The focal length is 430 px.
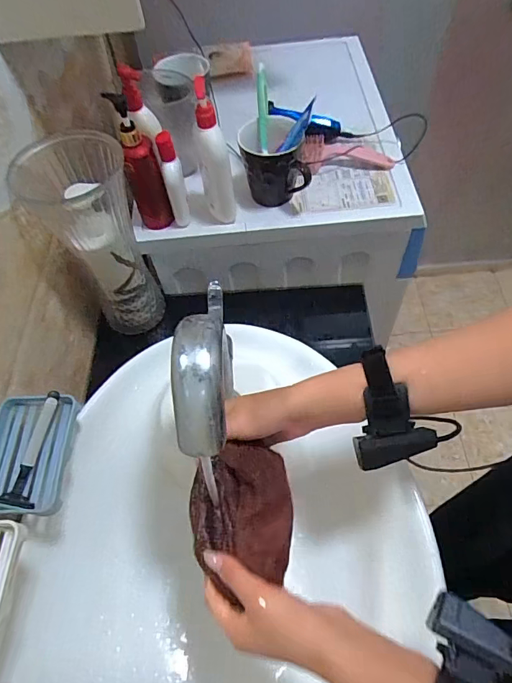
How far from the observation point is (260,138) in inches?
27.46

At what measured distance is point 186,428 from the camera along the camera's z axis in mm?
324

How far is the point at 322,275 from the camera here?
79.2cm

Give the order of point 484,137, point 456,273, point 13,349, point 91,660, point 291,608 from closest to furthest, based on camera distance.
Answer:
point 291,608 → point 91,660 → point 13,349 → point 484,137 → point 456,273

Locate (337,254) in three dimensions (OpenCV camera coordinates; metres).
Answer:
(0.141, -0.148, 0.756)

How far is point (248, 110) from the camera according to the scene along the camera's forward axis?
36.58 inches

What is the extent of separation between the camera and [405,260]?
2.525ft

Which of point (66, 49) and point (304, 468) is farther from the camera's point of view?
point (66, 49)

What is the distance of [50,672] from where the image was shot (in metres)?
0.422

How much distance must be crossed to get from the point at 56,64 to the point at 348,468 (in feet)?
2.541

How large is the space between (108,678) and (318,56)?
116.0cm

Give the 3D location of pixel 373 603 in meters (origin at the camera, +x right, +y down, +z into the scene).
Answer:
(0.125, 0.279, 0.448)

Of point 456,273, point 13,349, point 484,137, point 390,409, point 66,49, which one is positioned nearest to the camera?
point 390,409

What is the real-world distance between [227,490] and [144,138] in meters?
0.493

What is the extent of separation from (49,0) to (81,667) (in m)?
0.835

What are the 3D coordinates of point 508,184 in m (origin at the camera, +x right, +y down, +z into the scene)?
(0.844, -0.520, 1.482)

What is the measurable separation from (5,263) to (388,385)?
458mm

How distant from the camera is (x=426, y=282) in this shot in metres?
1.614

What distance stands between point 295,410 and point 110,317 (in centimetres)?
45.2

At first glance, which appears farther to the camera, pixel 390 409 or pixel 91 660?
pixel 91 660

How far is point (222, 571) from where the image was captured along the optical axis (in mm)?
336

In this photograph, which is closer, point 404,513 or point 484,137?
point 404,513

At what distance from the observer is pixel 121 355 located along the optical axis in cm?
78.1
